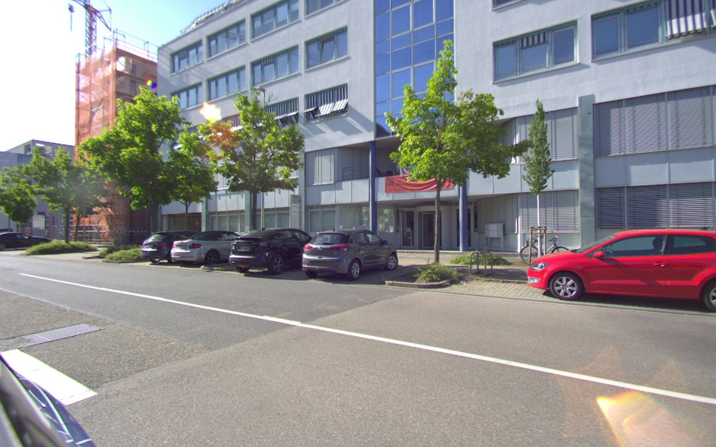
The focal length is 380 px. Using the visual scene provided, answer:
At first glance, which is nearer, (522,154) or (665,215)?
(522,154)

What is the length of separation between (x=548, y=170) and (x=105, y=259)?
20.2 meters

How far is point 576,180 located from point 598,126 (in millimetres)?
2287

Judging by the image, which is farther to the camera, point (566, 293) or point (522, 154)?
point (522, 154)

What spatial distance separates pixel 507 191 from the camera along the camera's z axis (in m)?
18.0

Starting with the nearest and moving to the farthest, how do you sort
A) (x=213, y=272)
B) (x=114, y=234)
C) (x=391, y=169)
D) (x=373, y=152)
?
(x=213, y=272), (x=373, y=152), (x=391, y=169), (x=114, y=234)

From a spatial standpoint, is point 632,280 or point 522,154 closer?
point 632,280

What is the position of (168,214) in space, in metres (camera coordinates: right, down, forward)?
(-17.23, -0.84, 33.98)

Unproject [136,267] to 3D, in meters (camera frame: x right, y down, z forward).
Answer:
(-9.42, 1.81, 15.94)

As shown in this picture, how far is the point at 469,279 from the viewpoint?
1063cm

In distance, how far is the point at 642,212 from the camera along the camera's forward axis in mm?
15334

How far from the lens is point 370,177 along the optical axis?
23995mm

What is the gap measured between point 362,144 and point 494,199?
27.1 feet

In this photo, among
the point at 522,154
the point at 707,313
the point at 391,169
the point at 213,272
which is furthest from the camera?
the point at 391,169

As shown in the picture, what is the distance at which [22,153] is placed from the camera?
7303 centimetres

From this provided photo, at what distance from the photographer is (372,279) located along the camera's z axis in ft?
37.3

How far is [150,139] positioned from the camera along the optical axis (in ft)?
60.4

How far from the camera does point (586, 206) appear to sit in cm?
1620

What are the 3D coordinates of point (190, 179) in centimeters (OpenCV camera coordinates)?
(-852, -216, 1903)

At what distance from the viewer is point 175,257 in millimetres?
15148

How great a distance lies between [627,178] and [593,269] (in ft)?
34.1

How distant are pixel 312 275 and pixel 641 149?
13.9 metres

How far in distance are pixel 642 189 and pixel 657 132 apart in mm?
2218
